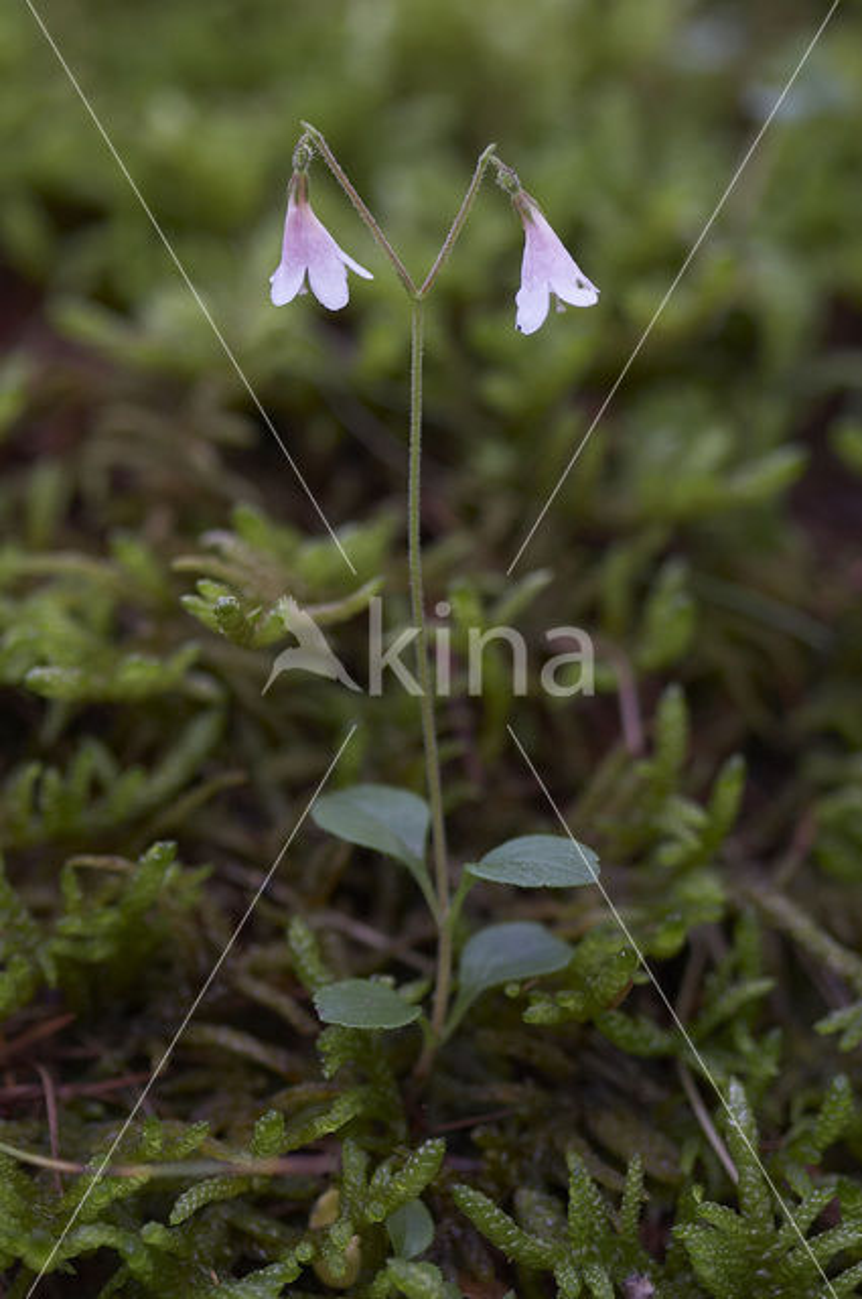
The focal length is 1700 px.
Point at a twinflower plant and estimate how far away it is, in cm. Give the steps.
Position in the image: (392, 804)
Endpoints: (311, 130), (424, 1072)
Size in the image = √((424 - 311)² + (1072 - 130)²) = 949 px
Physical size ≈ 7.2 cm
Depth = focal length · physical size / size in the image = 1700 · 7.2 / 949 = 12.9 cm
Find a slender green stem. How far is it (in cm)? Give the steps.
Position in the image: (416, 553)
Endpoints: (303, 122), (424, 1072)
Size in the image = √((424 - 303)² + (1072 - 122)²) = 958 px
Physical size ≈ 7.0 cm
Depth = focal length · physical size / size in the image = 1700 · 7.0 / 958 = 12.4 cm
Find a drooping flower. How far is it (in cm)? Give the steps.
Position in the image: (546, 270)
Endpoints: (522, 189), (544, 321)
Size in the image = √((544 - 522)² + (321 - 189)²) = 134 px
Physical size ≈ 1.0 cm
Depth = focal length · physical size / size in the image = 1700 · 1.0 / 134 = 12.7 cm
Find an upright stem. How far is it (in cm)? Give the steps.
Position in the image: (426, 678)
Endpoints: (414, 301), (439, 1038)
Size in the image = √((439 - 414)² + (1038 - 301)²) = 737 px
Physical size ≈ 5.7 cm
Depth = focal length · physical size / size in the image = 1700 · 5.7 / 737 = 13.1 cm
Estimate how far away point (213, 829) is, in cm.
15.3
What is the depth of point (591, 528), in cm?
18.4
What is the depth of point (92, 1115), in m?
0.135
